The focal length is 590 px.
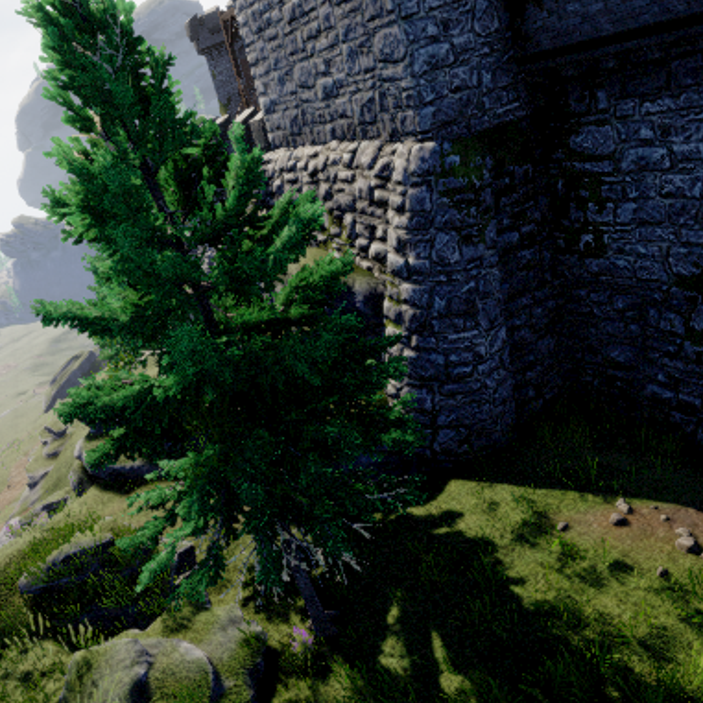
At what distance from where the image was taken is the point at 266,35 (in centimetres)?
1958

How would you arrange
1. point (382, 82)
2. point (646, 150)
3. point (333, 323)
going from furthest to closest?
point (382, 82)
point (646, 150)
point (333, 323)

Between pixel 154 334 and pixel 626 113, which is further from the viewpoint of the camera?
pixel 154 334

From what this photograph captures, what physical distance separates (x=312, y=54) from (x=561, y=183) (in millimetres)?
8039

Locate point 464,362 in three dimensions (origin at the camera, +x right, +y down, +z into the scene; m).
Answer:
(2.73, 0.30, 15.18)

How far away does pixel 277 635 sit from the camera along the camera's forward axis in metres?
12.6

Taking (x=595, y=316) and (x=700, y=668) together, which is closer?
(x=700, y=668)

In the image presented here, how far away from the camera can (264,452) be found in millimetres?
7783

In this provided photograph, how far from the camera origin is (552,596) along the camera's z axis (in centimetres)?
1112

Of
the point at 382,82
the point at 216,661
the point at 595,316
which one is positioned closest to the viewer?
the point at 216,661

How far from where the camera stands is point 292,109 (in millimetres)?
20092

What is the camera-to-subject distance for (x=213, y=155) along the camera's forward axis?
875cm

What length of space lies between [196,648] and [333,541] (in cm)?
551

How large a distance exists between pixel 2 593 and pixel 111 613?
154 inches

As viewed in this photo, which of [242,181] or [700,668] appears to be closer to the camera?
[242,181]

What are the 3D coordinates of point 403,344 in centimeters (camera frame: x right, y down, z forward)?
(126, -17, 1563)

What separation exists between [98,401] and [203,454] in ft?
6.52

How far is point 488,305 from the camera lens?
1522cm

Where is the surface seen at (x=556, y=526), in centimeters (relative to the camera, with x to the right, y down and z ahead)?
(395, 346, 1195)

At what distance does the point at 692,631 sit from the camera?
9858mm

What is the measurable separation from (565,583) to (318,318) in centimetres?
690

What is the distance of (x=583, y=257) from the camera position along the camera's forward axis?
16.9 m

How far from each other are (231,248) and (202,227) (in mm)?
536
